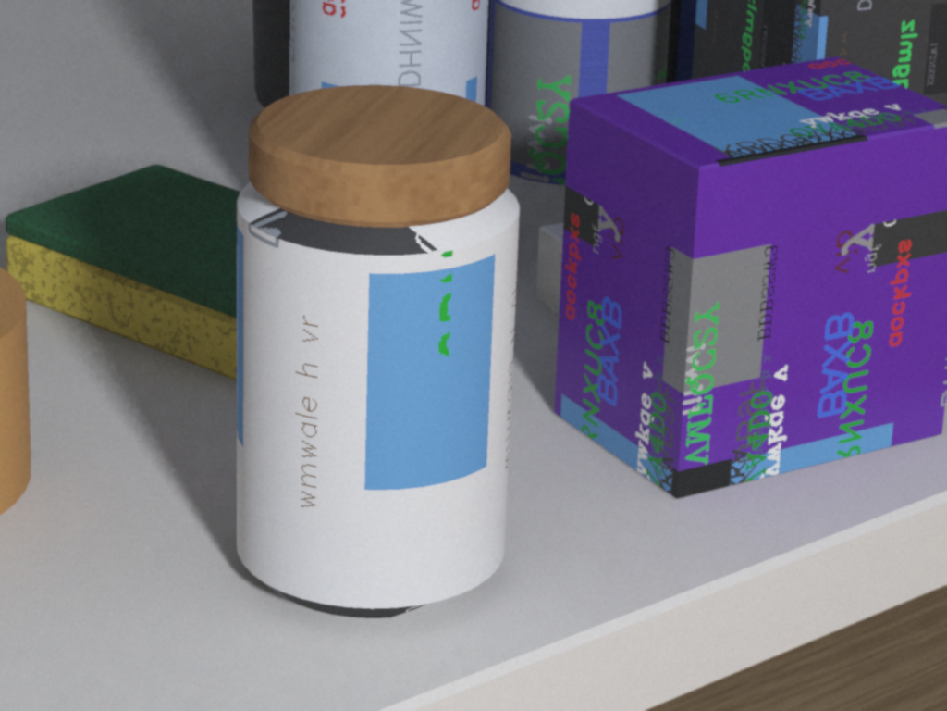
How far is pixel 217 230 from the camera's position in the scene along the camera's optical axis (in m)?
0.853

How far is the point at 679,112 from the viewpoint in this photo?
75.7 centimetres

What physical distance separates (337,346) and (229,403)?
0.494 feet

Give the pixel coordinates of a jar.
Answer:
[375, 348]

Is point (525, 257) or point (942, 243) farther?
point (525, 257)

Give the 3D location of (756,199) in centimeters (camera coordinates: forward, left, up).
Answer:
(73.2, -7.2, 4.0)

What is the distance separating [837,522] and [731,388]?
4.4 cm

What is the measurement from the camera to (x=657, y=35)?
3.032 feet

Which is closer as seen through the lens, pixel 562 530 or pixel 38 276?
pixel 562 530

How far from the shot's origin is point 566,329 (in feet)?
2.587

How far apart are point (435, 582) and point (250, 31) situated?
1.579ft

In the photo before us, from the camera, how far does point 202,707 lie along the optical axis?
2.133 feet

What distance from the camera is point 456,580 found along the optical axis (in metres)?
0.689

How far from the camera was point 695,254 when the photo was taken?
728 millimetres

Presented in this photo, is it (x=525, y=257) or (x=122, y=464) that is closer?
(x=122, y=464)

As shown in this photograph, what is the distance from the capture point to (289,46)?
3.306 feet

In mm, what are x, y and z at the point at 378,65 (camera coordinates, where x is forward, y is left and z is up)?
(851, 28, 86)

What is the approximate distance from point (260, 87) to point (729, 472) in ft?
1.113
